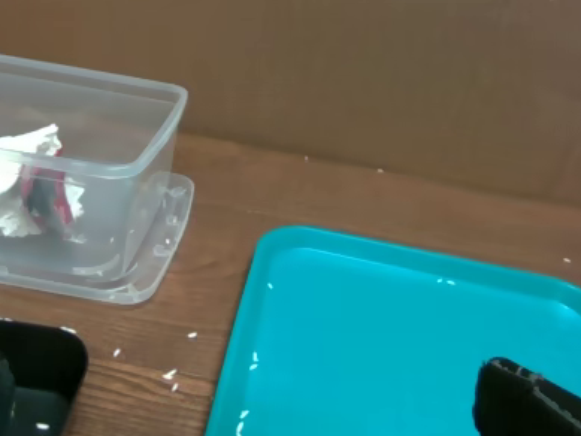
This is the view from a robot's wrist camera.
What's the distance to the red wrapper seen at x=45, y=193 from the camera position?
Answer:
0.296 m
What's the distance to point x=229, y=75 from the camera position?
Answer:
0.571 m
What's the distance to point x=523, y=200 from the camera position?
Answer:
0.628 m
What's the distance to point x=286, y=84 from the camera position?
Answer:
0.574 m
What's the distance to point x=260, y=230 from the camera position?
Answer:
0.452 m
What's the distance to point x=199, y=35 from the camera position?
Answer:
0.547 m
